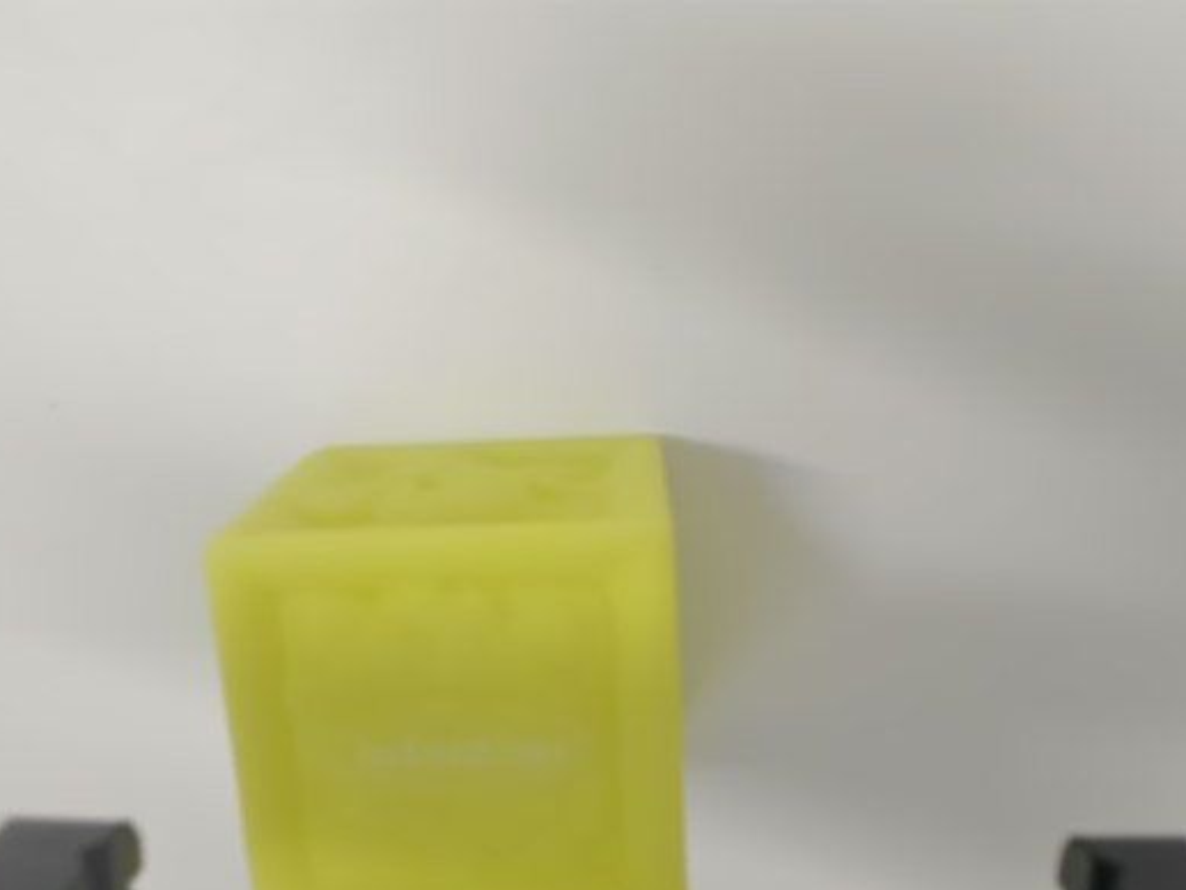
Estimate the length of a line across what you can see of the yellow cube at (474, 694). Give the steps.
True size ≈ 5.5 cm
Edges: (227, 705), (679, 685)
Size in the image = √((679 - 227)² + (705 - 685)²) = 452 px
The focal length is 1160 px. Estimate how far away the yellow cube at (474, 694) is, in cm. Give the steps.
Distance = focal length × true size / size in the image = 1160 × 5.5 / 452 = 14.1 cm
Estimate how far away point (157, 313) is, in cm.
17.6
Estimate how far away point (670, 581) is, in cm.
13.8
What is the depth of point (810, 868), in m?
0.203
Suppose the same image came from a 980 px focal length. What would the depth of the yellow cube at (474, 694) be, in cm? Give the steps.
Distance = focal length × true size / size in the image = 980 × 5.5 / 452 = 11.9 cm
